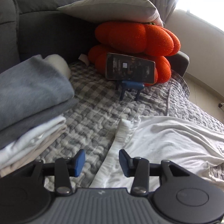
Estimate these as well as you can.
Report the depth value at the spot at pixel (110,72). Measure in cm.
The camera is 35.0 cm from the spot at pixel (110,72).
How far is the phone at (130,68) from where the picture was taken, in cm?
It's about 36.7 cm away.
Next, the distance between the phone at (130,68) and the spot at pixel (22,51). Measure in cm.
It's about 38.6 cm.
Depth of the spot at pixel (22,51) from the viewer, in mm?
Depth: 351 mm.
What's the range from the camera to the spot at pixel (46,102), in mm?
Roughly 192 mm.
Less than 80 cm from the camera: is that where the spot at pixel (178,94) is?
Yes
